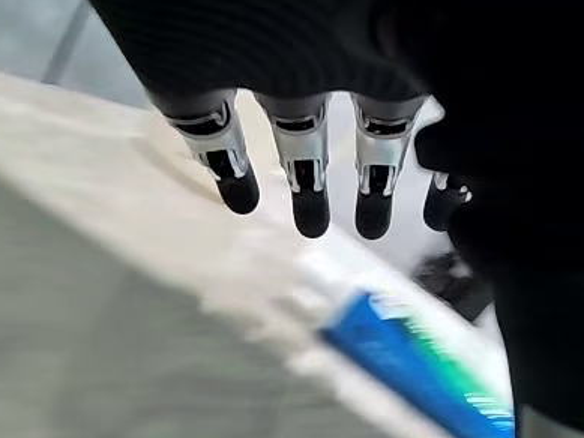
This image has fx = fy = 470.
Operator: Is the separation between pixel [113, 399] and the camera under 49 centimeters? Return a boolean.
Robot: True
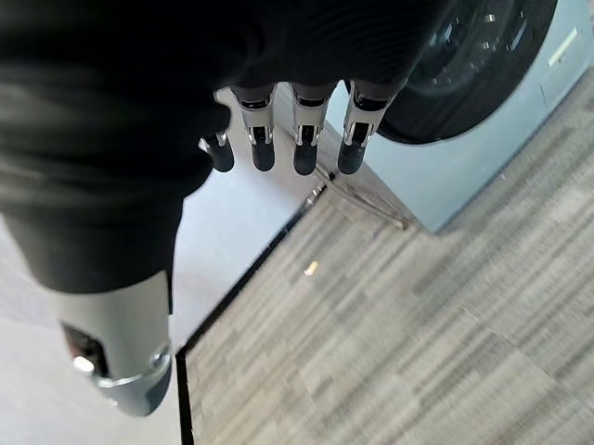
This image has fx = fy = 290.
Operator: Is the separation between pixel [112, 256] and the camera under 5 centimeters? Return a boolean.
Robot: False
